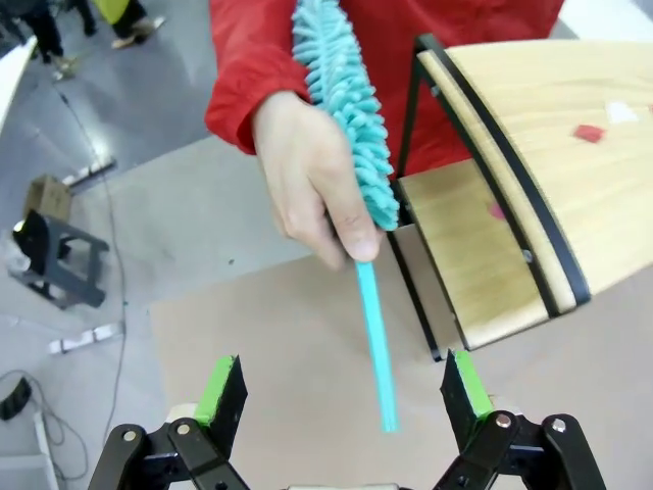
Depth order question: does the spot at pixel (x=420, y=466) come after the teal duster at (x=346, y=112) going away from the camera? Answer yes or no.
Yes.

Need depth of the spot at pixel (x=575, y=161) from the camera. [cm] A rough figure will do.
20 cm.

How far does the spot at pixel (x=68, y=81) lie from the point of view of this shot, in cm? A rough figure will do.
217 cm.

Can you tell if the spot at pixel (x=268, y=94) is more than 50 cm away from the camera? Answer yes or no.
No.

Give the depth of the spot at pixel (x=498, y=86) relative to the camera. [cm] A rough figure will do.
22 cm.

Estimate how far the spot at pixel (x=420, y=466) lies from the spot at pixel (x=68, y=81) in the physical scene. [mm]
3245 mm.

